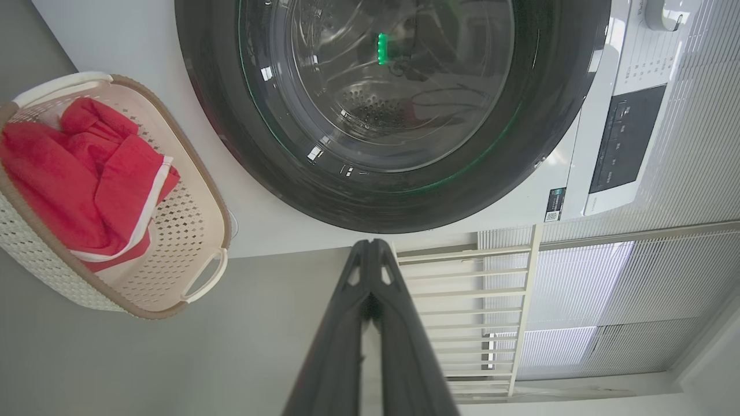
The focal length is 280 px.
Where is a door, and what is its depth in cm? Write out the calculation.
Pixel: (550, 115)
Endpoints: (209, 117), (574, 117)
Size in pixels = 574 − 209 = 365 px
Physical size ≈ 46.4 cm
Distance = focal length × physical size ÷ size in pixels = 280 × 46.4 ÷ 365 = 35.6 cm
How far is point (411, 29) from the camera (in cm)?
37.9
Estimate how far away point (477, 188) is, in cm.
41.9
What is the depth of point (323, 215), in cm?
44.9
